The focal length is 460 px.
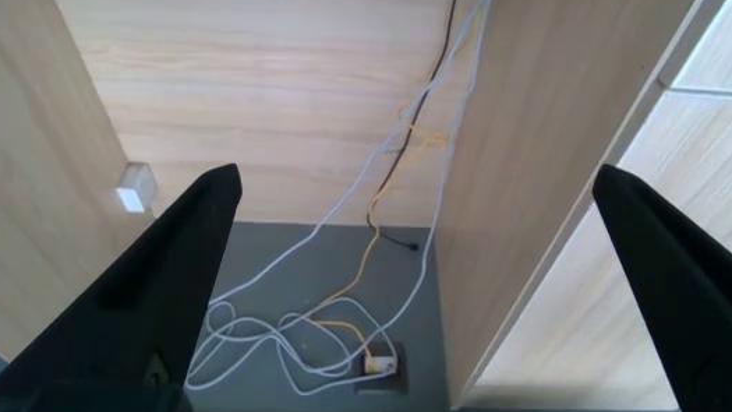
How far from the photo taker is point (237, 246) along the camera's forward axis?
1205mm

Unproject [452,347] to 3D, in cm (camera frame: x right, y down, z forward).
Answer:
(18.0, 29.7, 99.2)

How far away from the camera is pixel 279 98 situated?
970mm

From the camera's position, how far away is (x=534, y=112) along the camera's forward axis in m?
0.61

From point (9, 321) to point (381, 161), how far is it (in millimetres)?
713

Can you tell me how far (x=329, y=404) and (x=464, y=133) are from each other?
2.015 ft

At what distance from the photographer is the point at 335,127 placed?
39.95 inches

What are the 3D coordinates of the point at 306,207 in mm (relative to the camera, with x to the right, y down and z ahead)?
(-149, 10, 1196)

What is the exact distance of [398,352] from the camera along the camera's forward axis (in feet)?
3.45

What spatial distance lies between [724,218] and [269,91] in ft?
2.54

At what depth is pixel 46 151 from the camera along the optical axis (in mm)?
830

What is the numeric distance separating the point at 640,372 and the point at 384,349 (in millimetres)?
500

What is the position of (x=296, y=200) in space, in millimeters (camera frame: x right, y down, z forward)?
(-171, -8, 1180)

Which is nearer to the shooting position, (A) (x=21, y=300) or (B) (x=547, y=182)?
(B) (x=547, y=182)

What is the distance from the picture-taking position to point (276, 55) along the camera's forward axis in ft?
2.95

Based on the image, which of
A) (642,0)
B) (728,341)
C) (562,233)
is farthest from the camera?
(562,233)

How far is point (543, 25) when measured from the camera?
58.8 centimetres

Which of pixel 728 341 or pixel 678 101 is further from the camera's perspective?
pixel 678 101

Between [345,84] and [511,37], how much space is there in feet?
1.15

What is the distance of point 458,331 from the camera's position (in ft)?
3.13

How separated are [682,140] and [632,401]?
2.200ft

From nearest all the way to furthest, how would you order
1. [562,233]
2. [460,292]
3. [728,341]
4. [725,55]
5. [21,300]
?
[728,341] → [725,55] → [562,233] → [21,300] → [460,292]

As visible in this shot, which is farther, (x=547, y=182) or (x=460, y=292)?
(x=460, y=292)
